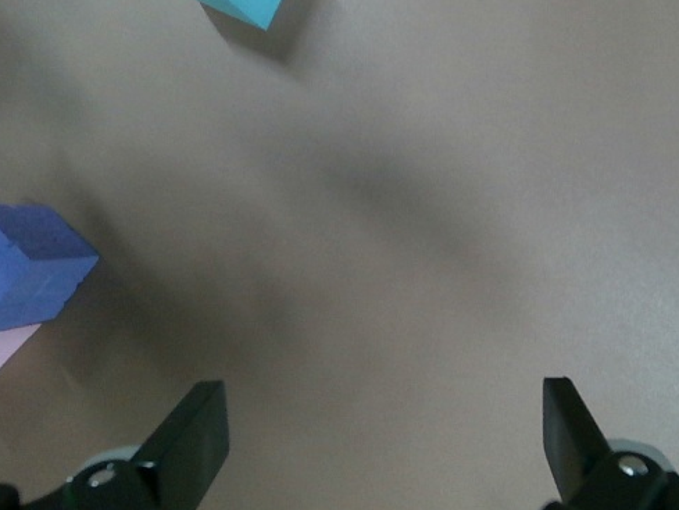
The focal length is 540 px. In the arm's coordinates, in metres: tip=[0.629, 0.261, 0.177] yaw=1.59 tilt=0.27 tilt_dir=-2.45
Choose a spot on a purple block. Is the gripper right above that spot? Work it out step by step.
Purple block: pixel (22, 264)
Going straight down, the gripper lands at: (451, 311)
Error right in the image ≈ -0.256 m
Error up in the image ≈ 0.034 m
Image right, in the arm's axes = (cos(yaw), sin(yaw)) = (cos(1.59), sin(1.59)) = (-0.019, 1.000)
Image up, in the arm's axes = (-sin(yaw), cos(yaw)) = (-1.000, -0.019)
Move = error right × image right + error up × image up = -0.256 × (-0.019, 1.000) + 0.034 × (-1.000, -0.019) = (-0.029, -0.257) m
New position = tip + move = (0.629, 0.261) + (-0.029, -0.257) = (0.600, 0.004) m
Length of the move = √((-0.029)² + (-0.257)²) = 0.259 m
Lined up (within 0.02 m)? 0.259 ≥ 0.02, so no
